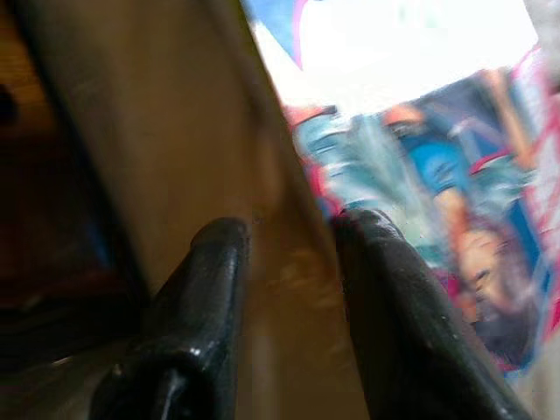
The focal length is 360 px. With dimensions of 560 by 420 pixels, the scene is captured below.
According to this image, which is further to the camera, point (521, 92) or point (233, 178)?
point (521, 92)

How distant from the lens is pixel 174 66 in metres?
0.107

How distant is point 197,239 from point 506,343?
0.124 m

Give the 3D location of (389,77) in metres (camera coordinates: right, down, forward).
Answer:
(0.040, -0.046, 0.121)

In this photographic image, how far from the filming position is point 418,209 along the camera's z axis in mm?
120

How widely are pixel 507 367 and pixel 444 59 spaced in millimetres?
119

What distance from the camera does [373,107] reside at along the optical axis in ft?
0.384

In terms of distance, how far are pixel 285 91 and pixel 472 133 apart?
80 millimetres

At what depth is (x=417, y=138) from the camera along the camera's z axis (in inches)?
4.84

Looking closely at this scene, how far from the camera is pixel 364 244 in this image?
2.97 inches

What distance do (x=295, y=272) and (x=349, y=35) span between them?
8.0cm

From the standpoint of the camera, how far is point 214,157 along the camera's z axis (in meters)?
0.110

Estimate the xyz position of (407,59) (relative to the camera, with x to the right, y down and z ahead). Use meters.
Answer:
(0.048, -0.053, 0.124)

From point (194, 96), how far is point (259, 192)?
0.117 feet

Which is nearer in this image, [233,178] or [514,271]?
[233,178]

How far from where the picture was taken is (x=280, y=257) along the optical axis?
11.0 cm

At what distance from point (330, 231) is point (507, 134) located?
9.2 centimetres

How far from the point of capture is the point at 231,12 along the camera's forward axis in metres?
0.098

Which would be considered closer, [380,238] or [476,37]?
[380,238]

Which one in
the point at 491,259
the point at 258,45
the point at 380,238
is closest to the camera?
the point at 380,238

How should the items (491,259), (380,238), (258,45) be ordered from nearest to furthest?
(380,238) < (258,45) < (491,259)

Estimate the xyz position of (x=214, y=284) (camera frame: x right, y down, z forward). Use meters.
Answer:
(-0.011, 0.014, 0.065)

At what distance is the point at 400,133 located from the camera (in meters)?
0.120
